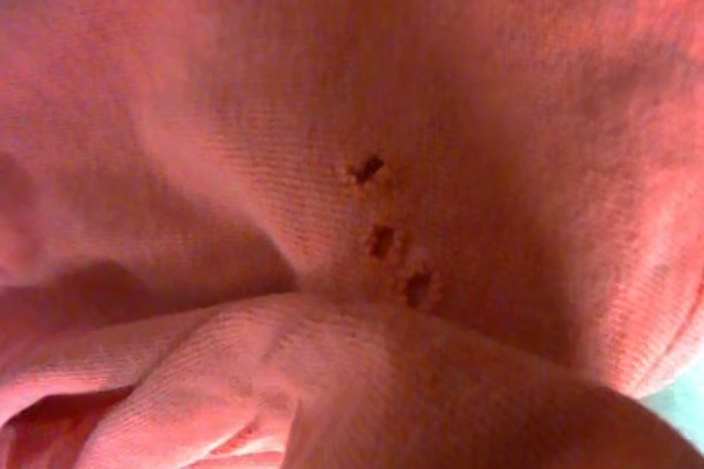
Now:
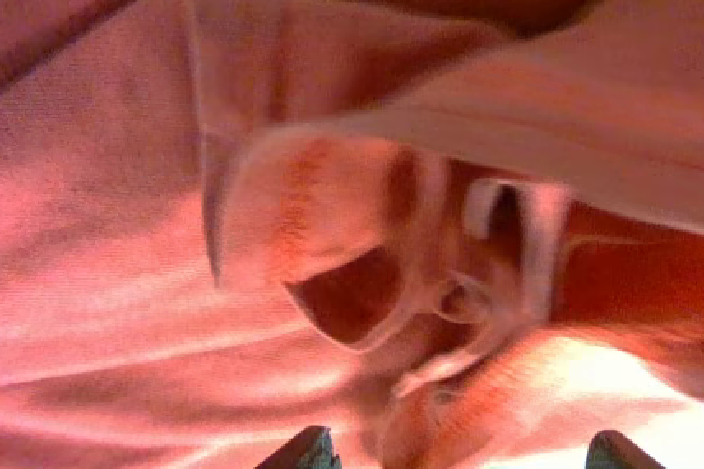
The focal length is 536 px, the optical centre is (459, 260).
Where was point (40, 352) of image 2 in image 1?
out of view
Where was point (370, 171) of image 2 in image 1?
out of view
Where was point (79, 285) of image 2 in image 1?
out of view
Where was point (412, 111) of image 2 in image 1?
out of view
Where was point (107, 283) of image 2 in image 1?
out of view
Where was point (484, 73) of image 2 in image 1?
out of view
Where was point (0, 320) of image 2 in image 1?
out of view
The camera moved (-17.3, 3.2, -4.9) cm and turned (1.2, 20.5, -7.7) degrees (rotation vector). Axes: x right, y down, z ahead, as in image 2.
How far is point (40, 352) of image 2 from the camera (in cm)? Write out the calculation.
Same point in image 1: out of view, so can't triangulate
Estimated depth ≈ 14.9 cm
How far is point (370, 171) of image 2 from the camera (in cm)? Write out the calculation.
Same point in image 1: out of view, so can't triangulate
Estimated depth ≈ 13.7 cm
